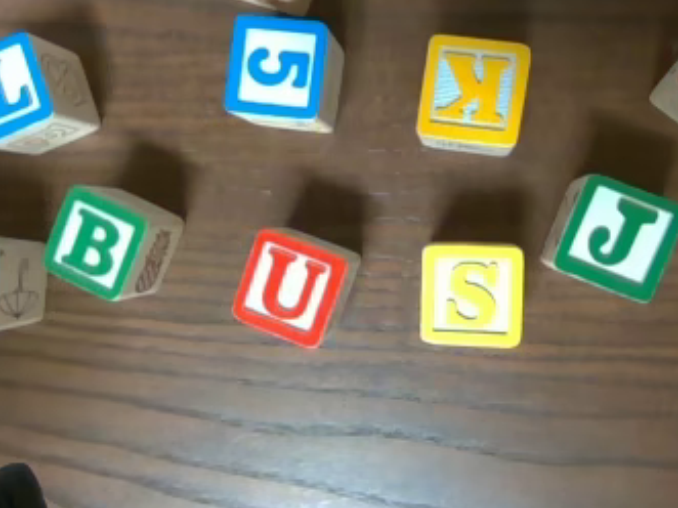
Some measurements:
**Question:** Which direction, right or left, would you tug the green-topped cube seen at (617, 228) to get it nearer the middle of the image?
(1) left
(2) right
**Answer:** 1

**Question:** Suppose the photo fades out column by column, beginning on the left. Is the green-topped cube seen at (617, 228) gone before the middle of the picture?
(1) no
(2) yes
**Answer:** 1

**Question:** To reach the yellow-topped end cube seen at (472, 306) from the image centre, should the gripper move towards or away from the image's right edge?
(1) towards
(2) away from
**Answer:** 1

**Question:** Sweeping a ruler's edge bottom-to-top across the picture, which object does it meet first, the yellow-topped end cube seen at (472, 306) or the green-topped cube seen at (617, 228)?
(1) the yellow-topped end cube
(2) the green-topped cube
**Answer:** 1

